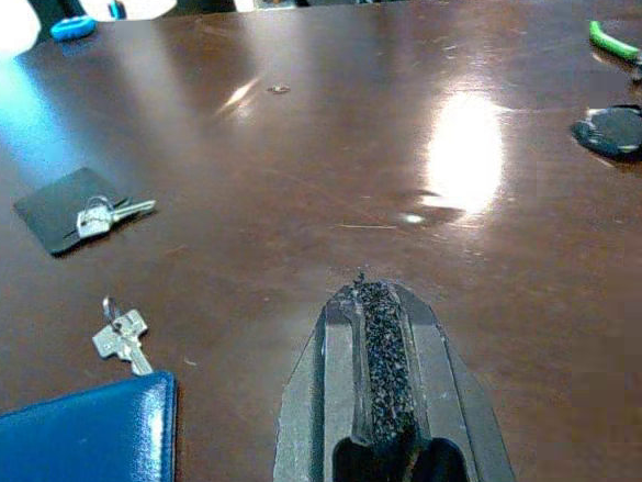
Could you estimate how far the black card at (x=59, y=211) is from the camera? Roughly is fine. 31 centimetres
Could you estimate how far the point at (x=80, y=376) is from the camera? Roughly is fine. 20 centimetres
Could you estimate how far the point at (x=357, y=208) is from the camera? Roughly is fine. 25 centimetres
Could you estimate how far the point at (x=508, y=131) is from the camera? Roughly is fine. 28 centimetres
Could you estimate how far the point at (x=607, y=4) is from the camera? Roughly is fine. 41 centimetres
